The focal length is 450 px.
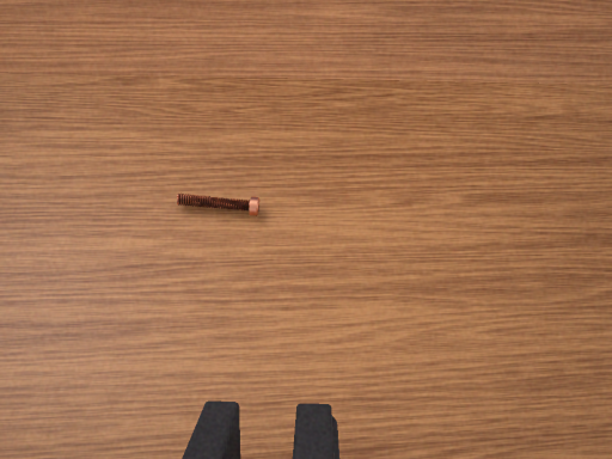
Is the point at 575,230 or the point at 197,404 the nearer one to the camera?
the point at 197,404

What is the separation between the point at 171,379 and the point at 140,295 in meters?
0.040

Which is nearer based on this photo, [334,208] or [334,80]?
[334,208]

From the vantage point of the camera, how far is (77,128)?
0.243 metres

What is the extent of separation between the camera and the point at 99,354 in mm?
177

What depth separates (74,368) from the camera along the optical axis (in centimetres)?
17.3

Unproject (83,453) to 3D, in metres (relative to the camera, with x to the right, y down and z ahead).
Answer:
(-0.078, 0.079, 0.157)

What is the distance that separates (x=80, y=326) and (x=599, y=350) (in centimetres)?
22.1

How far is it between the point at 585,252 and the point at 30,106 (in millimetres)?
305

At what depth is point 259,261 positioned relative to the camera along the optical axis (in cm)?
20.6

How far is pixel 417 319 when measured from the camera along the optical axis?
196mm

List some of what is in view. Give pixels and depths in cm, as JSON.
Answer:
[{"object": "bolt", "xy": [220, 203], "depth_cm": 21.5}]

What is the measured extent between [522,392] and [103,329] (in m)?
0.173

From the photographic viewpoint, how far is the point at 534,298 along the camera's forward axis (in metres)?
0.207

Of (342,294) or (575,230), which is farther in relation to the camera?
(575,230)

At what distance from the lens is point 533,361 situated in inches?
7.47

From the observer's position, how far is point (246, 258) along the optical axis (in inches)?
8.12

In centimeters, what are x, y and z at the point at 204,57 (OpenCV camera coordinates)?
(-6.5, -11.1, 28.9)
